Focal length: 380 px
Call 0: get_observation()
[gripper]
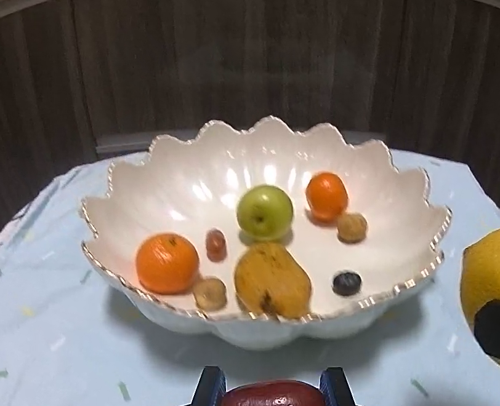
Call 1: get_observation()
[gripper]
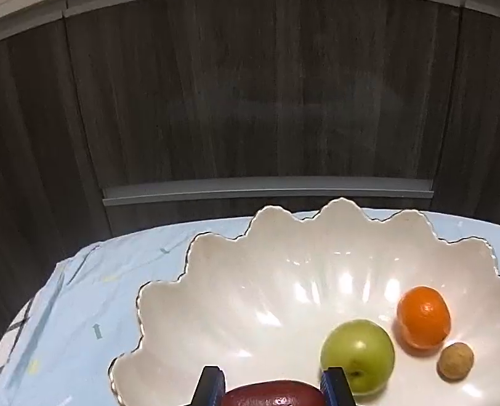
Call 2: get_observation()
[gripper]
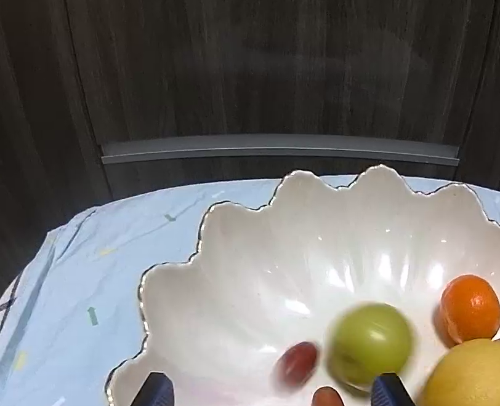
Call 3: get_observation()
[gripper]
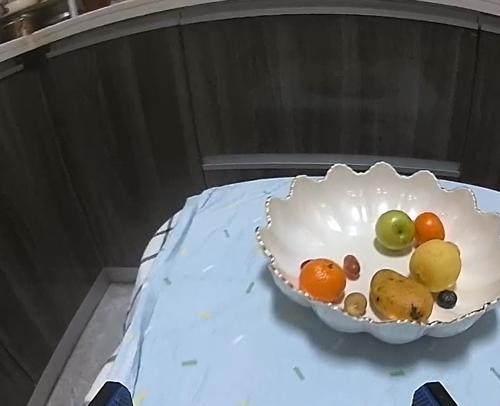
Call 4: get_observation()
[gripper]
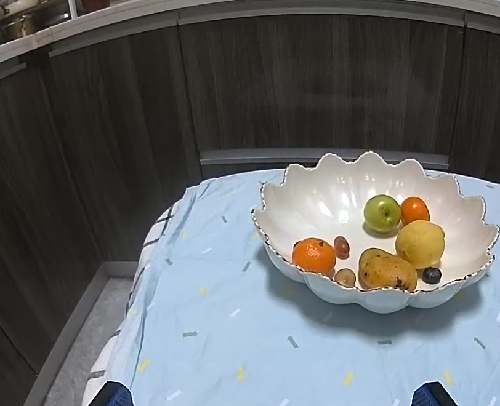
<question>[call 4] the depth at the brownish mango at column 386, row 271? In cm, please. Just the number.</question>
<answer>36.0</answer>
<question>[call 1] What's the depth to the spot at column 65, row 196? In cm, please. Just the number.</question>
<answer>64.6</answer>
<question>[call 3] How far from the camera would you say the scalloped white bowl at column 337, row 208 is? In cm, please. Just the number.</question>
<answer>48.4</answer>
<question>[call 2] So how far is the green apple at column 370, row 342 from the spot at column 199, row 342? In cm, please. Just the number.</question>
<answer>9.2</answer>
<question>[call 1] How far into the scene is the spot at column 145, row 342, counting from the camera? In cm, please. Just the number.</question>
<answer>20.9</answer>
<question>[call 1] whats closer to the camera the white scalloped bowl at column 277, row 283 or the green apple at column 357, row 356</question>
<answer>green apple</answer>
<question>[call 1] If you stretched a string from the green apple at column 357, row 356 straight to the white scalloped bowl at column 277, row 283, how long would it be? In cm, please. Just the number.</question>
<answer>10.0</answer>
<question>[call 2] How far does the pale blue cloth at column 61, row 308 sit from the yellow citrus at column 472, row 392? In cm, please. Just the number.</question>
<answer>27.1</answer>
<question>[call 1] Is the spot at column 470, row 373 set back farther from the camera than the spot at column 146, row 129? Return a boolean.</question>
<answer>False</answer>
